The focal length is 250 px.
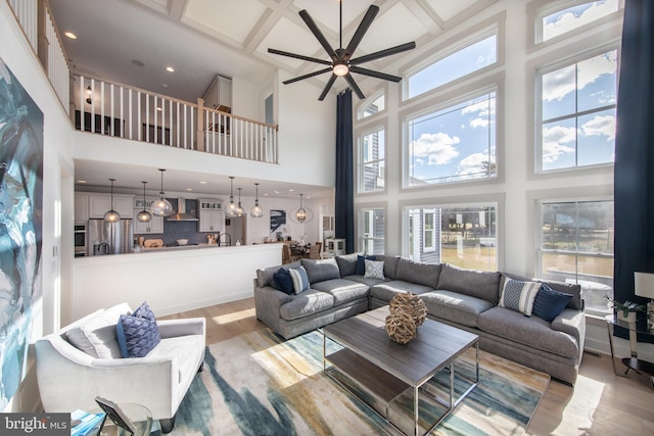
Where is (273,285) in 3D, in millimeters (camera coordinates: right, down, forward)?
(-856, 1076, 4035)

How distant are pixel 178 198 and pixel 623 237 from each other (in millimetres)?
9108

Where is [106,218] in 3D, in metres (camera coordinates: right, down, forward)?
(-4.45, 0.00, 5.11)

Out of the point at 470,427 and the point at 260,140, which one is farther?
the point at 260,140

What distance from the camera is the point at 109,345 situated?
6.78 feet

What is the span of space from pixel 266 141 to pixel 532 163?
4845 millimetres

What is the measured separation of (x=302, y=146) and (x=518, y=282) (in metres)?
4.87

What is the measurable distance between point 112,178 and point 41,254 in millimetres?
3820

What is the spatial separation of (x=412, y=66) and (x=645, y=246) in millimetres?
4541

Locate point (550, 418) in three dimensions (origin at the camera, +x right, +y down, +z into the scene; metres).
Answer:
(1.86, 1.67, 2.10)

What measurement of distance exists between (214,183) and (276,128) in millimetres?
1883

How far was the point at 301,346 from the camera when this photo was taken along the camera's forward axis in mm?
3266

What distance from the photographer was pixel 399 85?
5.41 m

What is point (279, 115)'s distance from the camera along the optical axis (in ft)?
18.7

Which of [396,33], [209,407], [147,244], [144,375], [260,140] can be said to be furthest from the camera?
[147,244]

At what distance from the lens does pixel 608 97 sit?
3197 mm

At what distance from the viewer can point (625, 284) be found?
2893 millimetres

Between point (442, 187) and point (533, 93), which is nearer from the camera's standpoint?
point (533, 93)

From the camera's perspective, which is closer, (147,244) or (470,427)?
(470,427)

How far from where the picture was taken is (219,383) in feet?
8.34

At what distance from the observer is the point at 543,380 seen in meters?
2.56

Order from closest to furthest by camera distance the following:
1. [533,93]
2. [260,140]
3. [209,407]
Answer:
[209,407]
[533,93]
[260,140]

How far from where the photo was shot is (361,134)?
6.36 m
